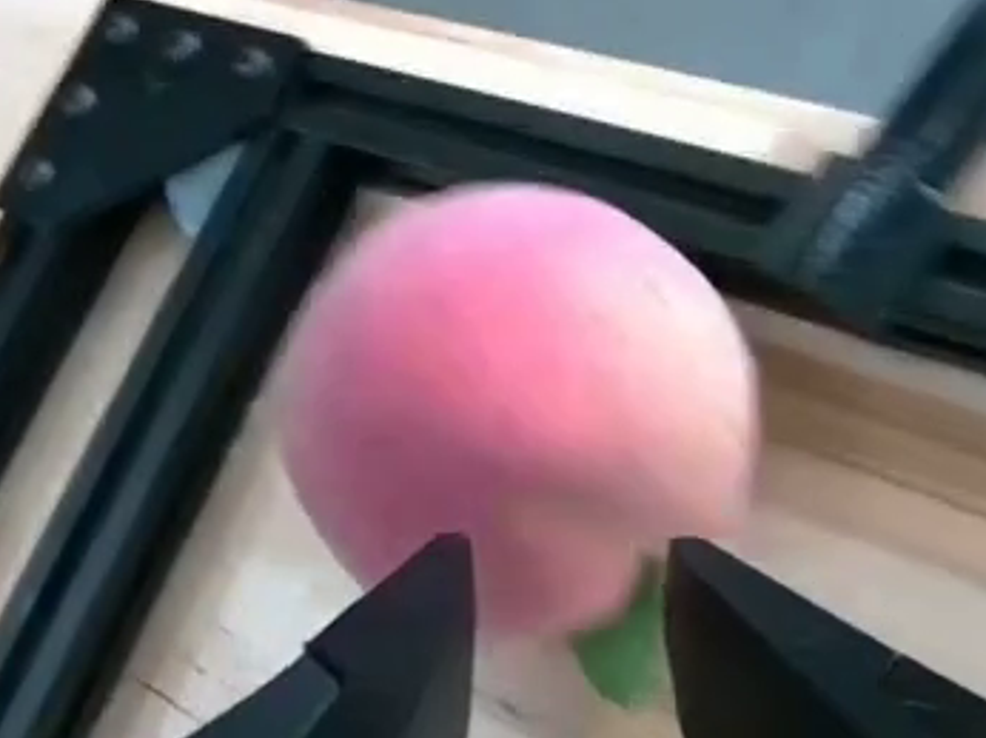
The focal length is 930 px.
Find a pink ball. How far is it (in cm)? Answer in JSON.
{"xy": [522, 403], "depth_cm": 12.4}
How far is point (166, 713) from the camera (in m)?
0.19
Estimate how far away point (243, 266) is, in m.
0.20
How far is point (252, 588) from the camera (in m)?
0.19
